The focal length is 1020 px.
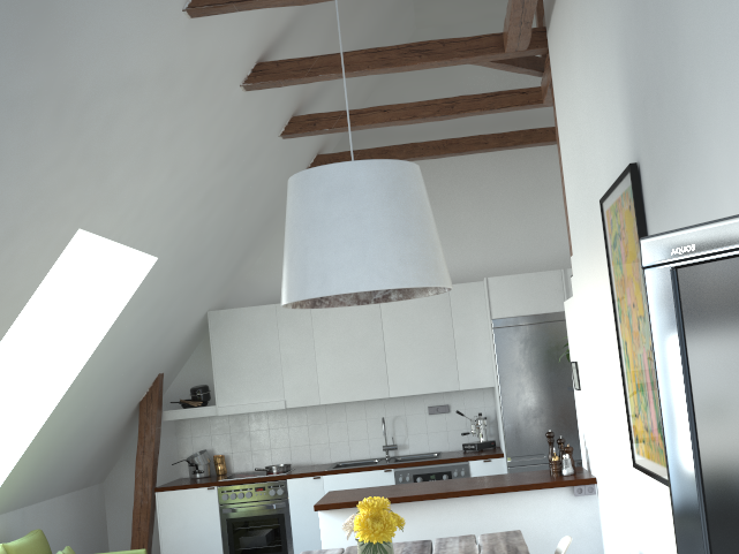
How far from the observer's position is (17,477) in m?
7.06

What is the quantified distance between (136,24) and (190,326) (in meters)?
4.33

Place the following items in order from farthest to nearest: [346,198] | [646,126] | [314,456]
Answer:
1. [314,456]
2. [346,198]
3. [646,126]

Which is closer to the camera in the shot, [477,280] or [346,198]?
[346,198]

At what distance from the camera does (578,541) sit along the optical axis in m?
5.95

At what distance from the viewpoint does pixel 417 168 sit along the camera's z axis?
4082 millimetres

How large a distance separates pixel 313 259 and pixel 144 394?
523cm

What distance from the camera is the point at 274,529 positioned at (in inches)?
330

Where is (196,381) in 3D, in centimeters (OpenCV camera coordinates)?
(-157, 96, 930)

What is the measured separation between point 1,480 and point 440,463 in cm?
338

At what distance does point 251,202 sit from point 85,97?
3415 mm

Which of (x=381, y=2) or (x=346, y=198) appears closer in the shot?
(x=346, y=198)

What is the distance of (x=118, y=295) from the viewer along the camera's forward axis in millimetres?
6901

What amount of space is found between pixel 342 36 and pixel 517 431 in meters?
3.39

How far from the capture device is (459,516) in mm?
6025

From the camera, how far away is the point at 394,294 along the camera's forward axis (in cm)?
444

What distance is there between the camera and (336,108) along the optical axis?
8624 mm

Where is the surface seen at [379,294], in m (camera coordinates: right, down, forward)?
(0.05, 0.08, 4.46)

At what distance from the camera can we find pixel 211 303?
886cm

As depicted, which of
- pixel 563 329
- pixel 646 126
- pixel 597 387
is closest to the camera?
pixel 646 126

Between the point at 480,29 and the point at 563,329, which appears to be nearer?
the point at 563,329

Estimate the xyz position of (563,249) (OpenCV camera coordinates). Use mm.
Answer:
(1732, -246, 9123)

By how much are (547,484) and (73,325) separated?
3.31 metres
